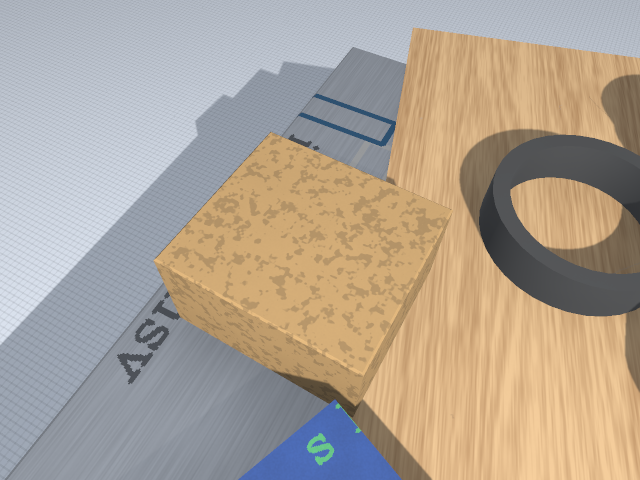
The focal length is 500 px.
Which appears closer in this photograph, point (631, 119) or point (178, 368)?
point (178, 368)

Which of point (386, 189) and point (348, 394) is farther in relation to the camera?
point (386, 189)

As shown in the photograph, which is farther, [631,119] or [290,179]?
[631,119]

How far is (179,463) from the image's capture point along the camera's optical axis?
193mm

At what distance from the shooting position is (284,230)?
0.634 feet

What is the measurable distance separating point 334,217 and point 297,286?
0.034 meters

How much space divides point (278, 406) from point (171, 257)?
0.075 meters

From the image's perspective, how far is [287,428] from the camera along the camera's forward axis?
0.201 meters

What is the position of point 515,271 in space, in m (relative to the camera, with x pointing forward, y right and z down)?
(0.233, 0.090, 0.015)

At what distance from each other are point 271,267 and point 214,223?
0.030 m

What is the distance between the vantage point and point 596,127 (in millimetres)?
301

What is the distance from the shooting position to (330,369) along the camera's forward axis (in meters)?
0.173

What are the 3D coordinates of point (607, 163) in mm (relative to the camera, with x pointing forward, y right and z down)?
(259, 148, -39)

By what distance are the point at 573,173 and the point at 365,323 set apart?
170 millimetres

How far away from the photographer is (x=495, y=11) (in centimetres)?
153.9

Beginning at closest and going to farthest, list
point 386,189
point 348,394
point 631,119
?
point 348,394, point 386,189, point 631,119

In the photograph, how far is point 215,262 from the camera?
18.5 cm

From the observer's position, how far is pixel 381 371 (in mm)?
213

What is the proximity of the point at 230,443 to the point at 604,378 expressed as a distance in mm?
157

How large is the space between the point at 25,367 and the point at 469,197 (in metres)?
0.888

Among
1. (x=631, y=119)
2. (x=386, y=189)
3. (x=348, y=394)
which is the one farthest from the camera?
(x=631, y=119)

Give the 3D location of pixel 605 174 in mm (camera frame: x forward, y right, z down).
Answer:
(264, 150, -34)

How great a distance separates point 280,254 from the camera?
18.7 cm
